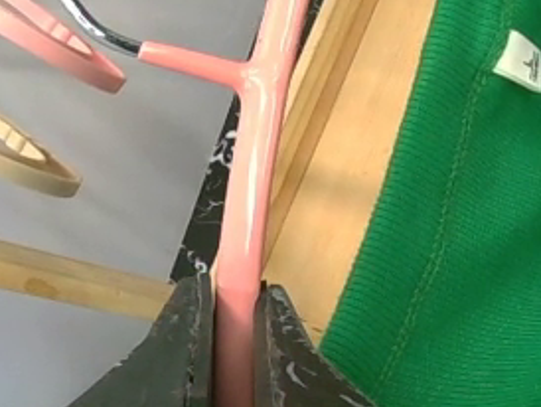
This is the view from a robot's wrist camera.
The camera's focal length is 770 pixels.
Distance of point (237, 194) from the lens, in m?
0.140 m

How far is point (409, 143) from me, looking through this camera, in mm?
174 mm

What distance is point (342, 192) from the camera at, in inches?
26.3 in

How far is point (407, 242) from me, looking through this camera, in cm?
17.4 cm

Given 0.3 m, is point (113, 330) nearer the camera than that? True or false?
False

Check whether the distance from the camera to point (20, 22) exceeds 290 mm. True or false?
False

